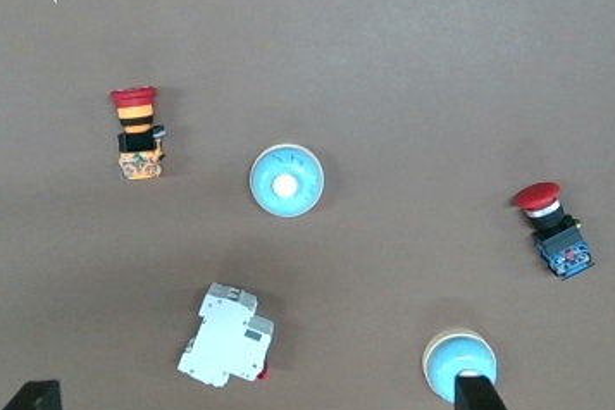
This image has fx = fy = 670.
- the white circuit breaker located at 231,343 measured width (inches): 2.4
